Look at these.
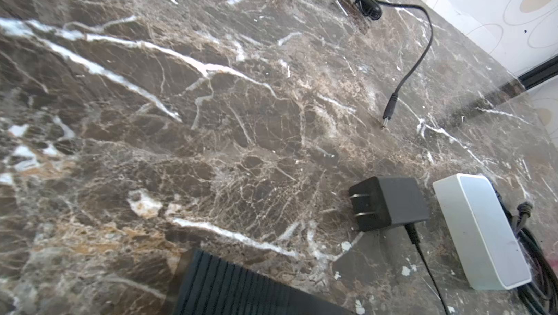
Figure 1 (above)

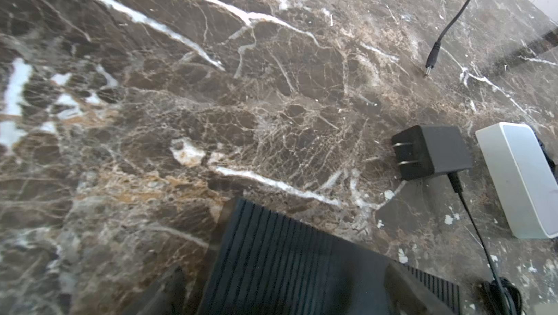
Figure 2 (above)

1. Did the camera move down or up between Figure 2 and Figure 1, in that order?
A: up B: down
A
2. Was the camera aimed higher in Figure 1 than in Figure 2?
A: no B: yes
B
